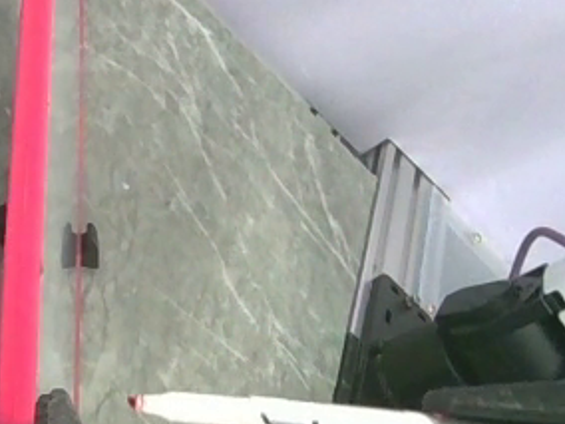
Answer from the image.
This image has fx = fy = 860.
Based on this photo, what's the distance between point x=82, y=273 and point x=269, y=415?
Options: 145 centimeters | 30 centimeters | 14 centimeters | 66 centimeters

30 centimeters

Distance of point x=269, y=415 from the lens?
Options: 45 centimeters | 183 centimeters | 22 centimeters | 90 centimeters

22 centimeters

Tell which is farther away: point x=518, y=128 or point x=373, y=289.
Options: point x=518, y=128 | point x=373, y=289

point x=518, y=128

Would you say point x=82, y=273 is behind point x=275, y=12, depth-wise, from the camera's view?
Options: Yes | No

No

From the camera's point of view, is point x=285, y=32 or point x=414, y=385 farther away?
Options: point x=414, y=385 | point x=285, y=32

point x=285, y=32

What's the length of the vector from point x=518, y=128 to point x=275, y=12?
Options: 24 centimeters | 2 centimeters | 11 centimeters | 5 centimeters

24 centimeters

